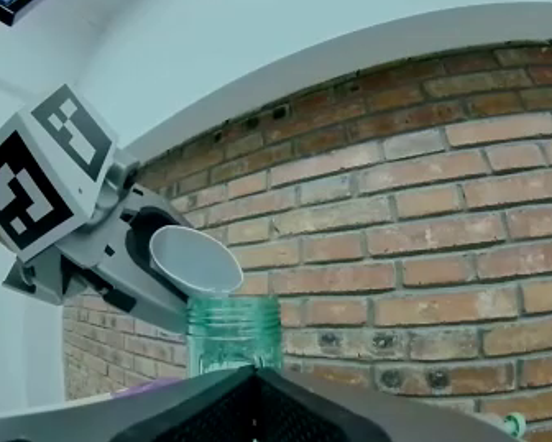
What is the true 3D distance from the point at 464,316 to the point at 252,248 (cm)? 40.8
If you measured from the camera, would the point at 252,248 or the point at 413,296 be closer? point at 413,296
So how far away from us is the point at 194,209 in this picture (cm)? 63.7
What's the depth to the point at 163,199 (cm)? 22.3
